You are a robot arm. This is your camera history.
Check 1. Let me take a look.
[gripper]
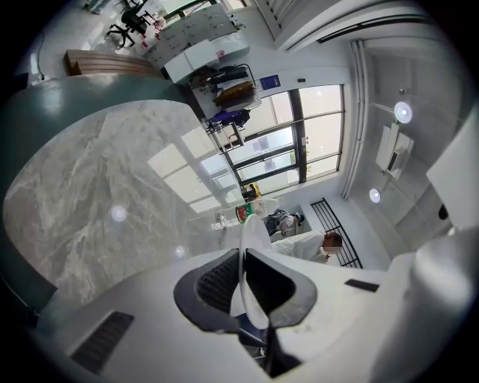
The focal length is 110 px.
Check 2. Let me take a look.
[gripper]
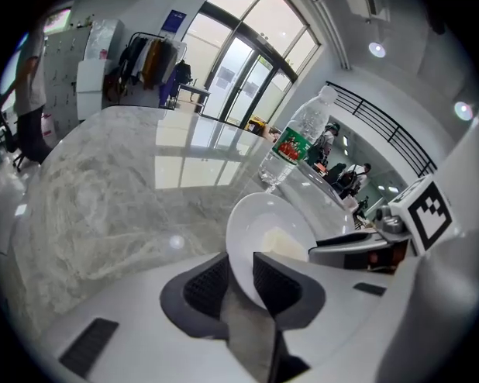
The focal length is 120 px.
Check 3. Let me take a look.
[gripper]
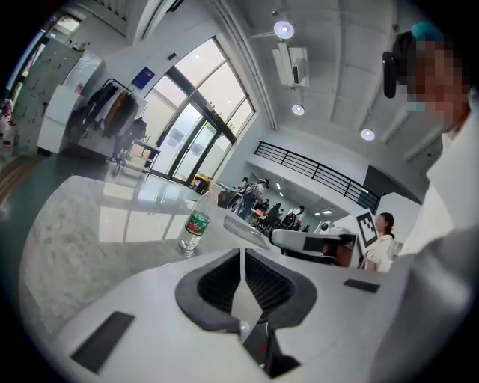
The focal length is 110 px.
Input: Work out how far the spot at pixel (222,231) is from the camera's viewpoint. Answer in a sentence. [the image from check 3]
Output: The photo places the spot at pixel (222,231) at a depth of 2.0 ft.
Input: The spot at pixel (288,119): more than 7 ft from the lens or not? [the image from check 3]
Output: yes
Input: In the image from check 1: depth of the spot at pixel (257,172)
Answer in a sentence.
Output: The camera sees the spot at pixel (257,172) at a depth of 13.5 ft.
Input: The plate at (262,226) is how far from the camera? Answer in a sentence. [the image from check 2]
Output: The plate at (262,226) lies at roughly 0.4 ft from the camera.
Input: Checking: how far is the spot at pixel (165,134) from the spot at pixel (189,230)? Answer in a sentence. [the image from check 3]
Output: The distance separating the spot at pixel (165,134) and the spot at pixel (189,230) is roughly 11.2 ft.
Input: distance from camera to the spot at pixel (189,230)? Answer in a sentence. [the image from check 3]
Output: The camera is separated from the spot at pixel (189,230) by 1.0 ft.
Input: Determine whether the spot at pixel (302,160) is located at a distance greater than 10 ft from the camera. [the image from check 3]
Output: yes
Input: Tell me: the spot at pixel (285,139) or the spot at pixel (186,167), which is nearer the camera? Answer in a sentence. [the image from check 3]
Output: Out of the spot at pixel (285,139) and the spot at pixel (186,167), closest to the camera is the spot at pixel (186,167).
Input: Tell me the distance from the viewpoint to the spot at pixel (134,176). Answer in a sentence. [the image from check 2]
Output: The spot at pixel (134,176) is at a depth of 0.4 ft.
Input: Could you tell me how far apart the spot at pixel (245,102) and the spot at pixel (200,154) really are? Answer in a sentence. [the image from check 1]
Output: The straight-line distance between the spot at pixel (245,102) and the spot at pixel (200,154) is 8.4 ft.
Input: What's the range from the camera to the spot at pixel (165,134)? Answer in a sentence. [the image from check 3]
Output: The depth at the spot at pixel (165,134) is 8.4 ft.
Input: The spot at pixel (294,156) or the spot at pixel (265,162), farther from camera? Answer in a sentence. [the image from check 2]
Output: Out of the spot at pixel (294,156) and the spot at pixel (265,162), the one further from the camera is the spot at pixel (265,162).
